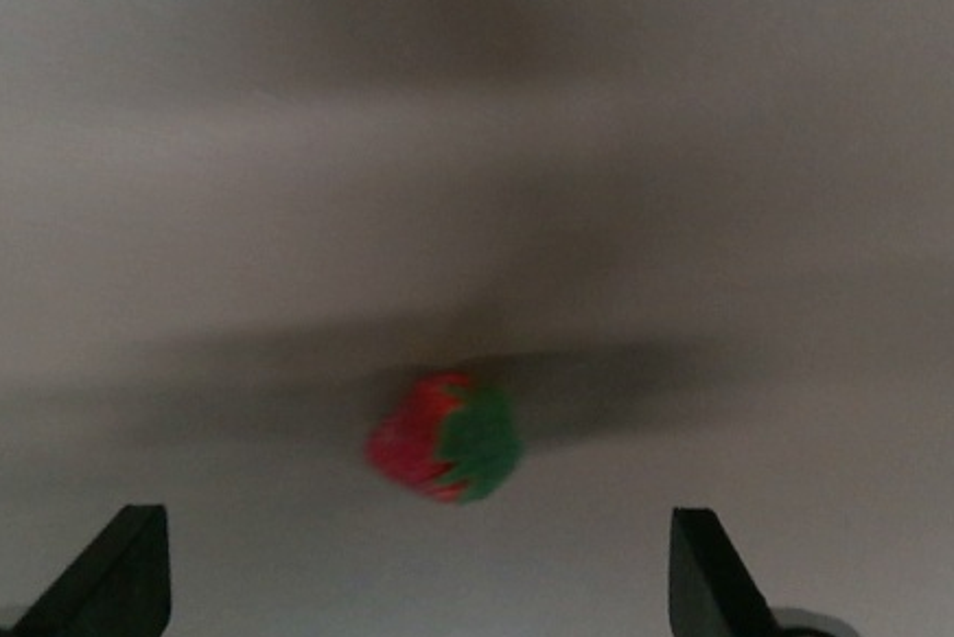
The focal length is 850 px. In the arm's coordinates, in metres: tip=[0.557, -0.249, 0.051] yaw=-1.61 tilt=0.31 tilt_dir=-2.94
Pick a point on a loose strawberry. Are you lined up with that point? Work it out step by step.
Loose strawberry: pixel (445, 436)
Where the gripper would land: (417, 381)
Gap right in the image ≈ 0.006 m
Gap up in the image ≈ -0.007 m
Image right, in the arm's axes = (cos(yaw), sin(yaw)) = (cos(-1.61), sin(-1.61)) = (-0.039, -0.999)
Image up, in the arm's axes = (-sin(yaw), cos(yaw)) = (0.999, -0.039)
Move = gap right × image right + gap up × image up = 0.006 × (-0.039, -0.999) + (-0.007) × (0.999, -0.039) = (-0.007, -0.006) m
Target = tip + move = (0.557, -0.249) + (-0.007, -0.006) = (0.550, -0.255) m
Distance to move = √((-0.007)² + (-0.006)²) = 0.009 m
Lined up (within 0.02 m)? 0.009 < 0.02, so yes
